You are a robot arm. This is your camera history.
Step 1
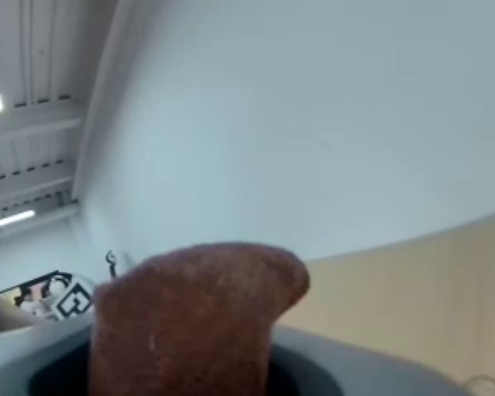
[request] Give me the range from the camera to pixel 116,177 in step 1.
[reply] 2.19 m
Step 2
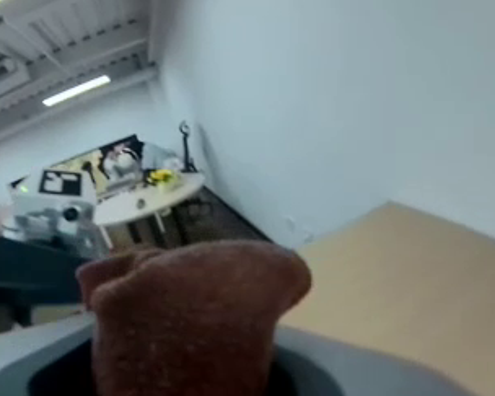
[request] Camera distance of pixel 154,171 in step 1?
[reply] 1.71 m
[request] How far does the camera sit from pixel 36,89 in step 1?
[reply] 1.64 m
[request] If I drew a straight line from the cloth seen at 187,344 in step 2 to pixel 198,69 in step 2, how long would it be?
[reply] 2.47 m
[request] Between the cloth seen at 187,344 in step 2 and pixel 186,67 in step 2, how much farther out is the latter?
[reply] 2.35 m
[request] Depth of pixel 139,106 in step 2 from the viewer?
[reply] 3.82 m
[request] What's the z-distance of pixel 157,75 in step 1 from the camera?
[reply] 1.34 m
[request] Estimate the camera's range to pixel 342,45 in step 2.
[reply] 0.78 m
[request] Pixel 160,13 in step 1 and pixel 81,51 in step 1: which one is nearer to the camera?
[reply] Pixel 160,13 in step 1
